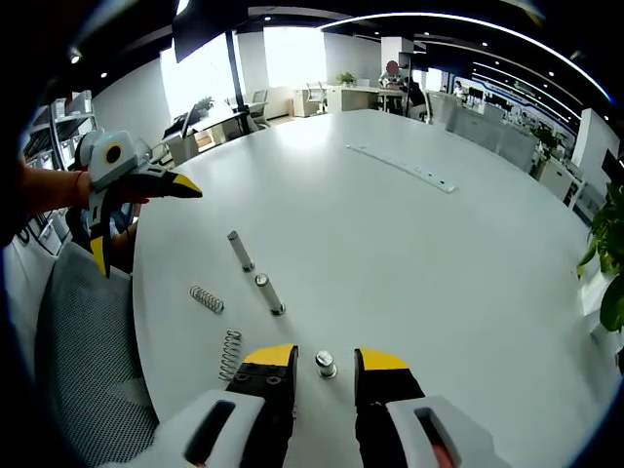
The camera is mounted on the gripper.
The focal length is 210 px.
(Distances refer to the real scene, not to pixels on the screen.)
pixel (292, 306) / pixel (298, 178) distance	27.4 cm
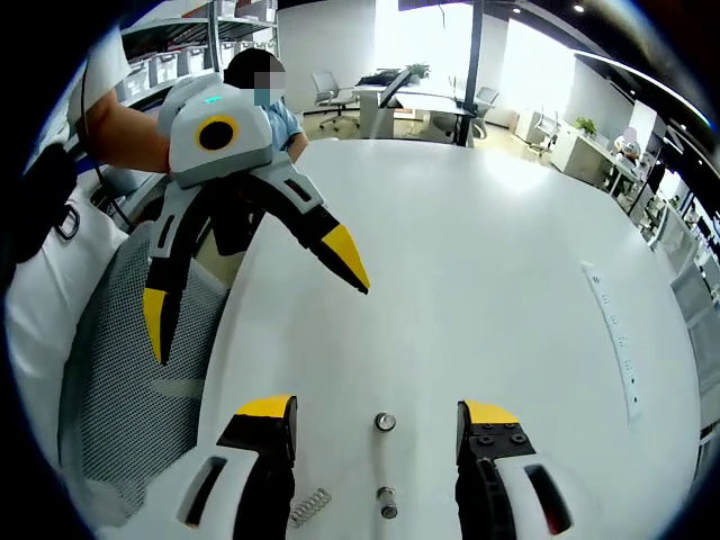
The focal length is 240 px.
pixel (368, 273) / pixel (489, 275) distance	16.1 cm
